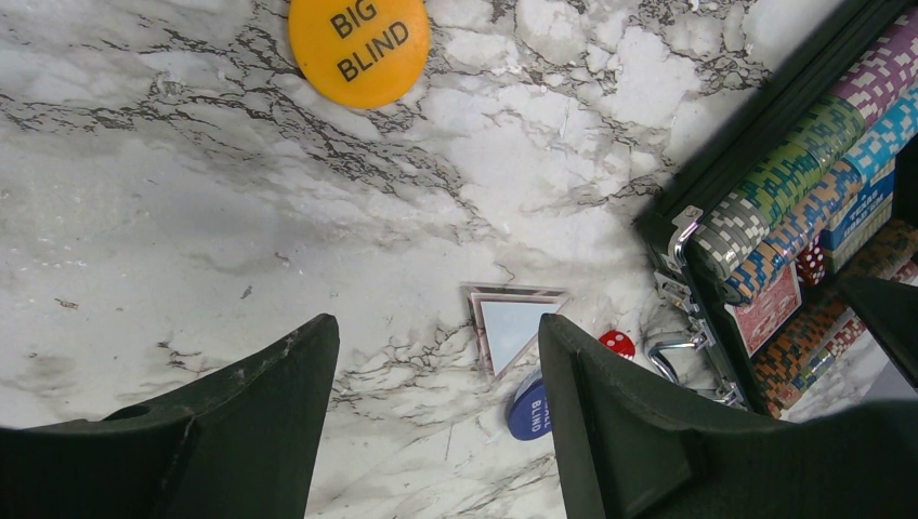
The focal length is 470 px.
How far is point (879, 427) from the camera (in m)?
0.035
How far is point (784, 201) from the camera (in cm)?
24.7
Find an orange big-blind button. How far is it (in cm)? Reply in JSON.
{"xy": [358, 38], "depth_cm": 15.8}
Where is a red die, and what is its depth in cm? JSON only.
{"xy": [811, 269], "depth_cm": 34.5}
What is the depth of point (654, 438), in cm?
6.5
